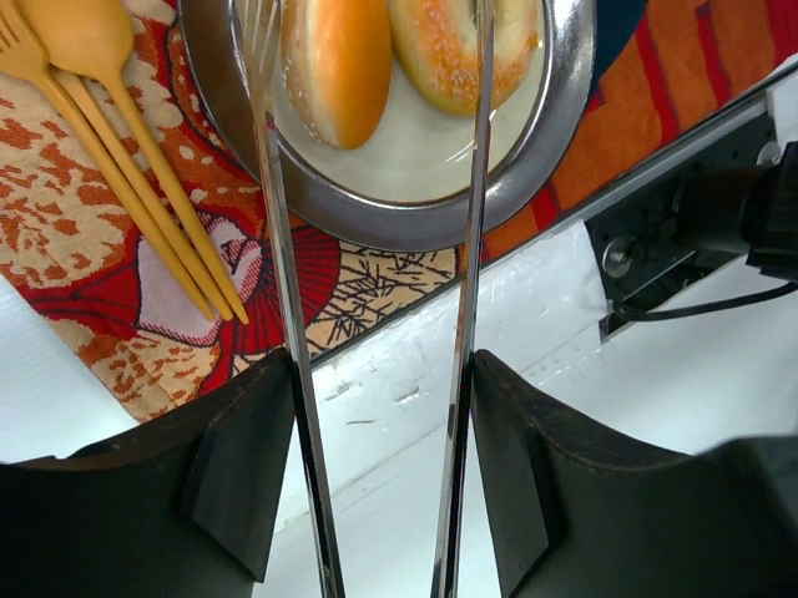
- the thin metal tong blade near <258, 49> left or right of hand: Left
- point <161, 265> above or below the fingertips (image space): Above
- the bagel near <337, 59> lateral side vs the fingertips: Left
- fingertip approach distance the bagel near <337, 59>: 130mm
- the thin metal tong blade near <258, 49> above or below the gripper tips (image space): Above
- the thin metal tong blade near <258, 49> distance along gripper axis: 148mm
